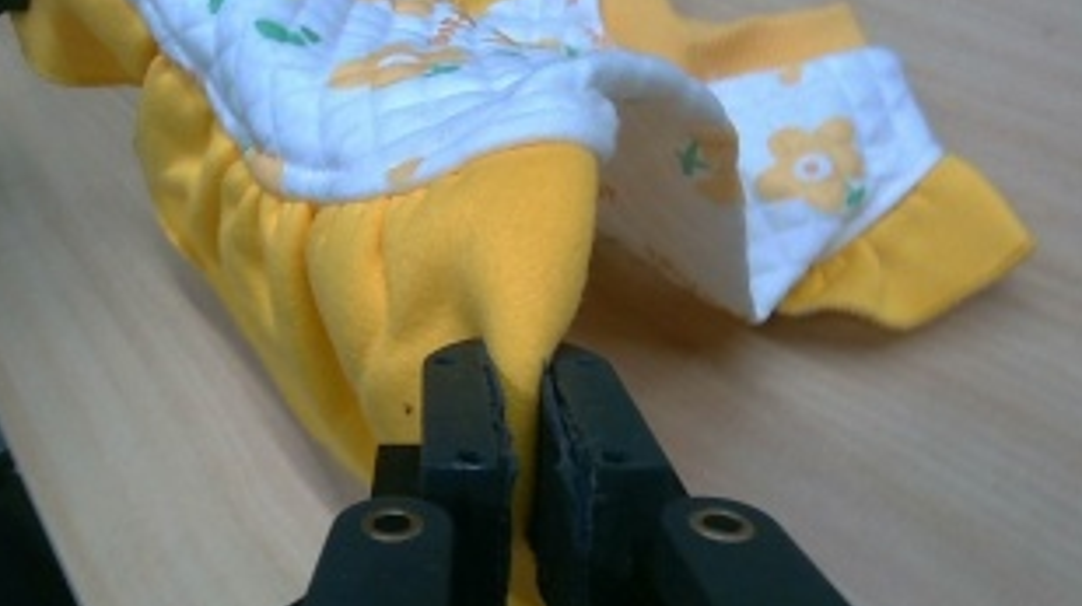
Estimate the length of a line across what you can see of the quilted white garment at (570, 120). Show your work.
Actual size ~ 20.0 cm
Endpoints: (142, 10), (891, 204)
Apparent size = sqrt((891 - 142)**2 + (204 - 10)**2) = 774 px
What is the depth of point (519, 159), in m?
0.120
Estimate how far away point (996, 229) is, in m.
0.189
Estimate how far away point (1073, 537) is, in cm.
16.4
